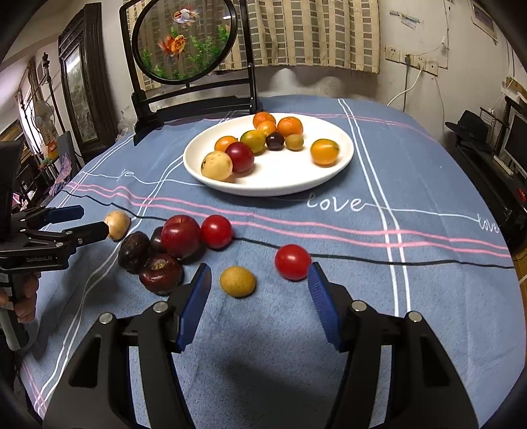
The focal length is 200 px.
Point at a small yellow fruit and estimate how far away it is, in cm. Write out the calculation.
Location: (236, 280)
Opposite edges: (225, 269), (250, 294)
Size in the image = sqrt((250 - 225)**2 + (294 - 269)**2) = 35 px
True size ~ 2.7 cm
Depth = focal length * true size / size in the image = 200 * 2.7 / 35 = 15.4 cm
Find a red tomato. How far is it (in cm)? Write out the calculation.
Location: (291, 259)
Opposite edges: (286, 279), (298, 245)
Size in the image = sqrt((298 - 286)**2 + (279 - 245)**2) = 36 px
True size ~ 2.8 cm
Depth = focal length * true size / size in the image = 200 * 2.8 / 36 = 15.6 cm
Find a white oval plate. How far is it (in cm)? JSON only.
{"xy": [284, 172], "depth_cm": 26.8}
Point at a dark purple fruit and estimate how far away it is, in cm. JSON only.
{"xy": [132, 256], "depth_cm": 16.4}
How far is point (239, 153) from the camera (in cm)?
24.7
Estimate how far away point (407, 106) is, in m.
0.764
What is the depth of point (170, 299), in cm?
8.1
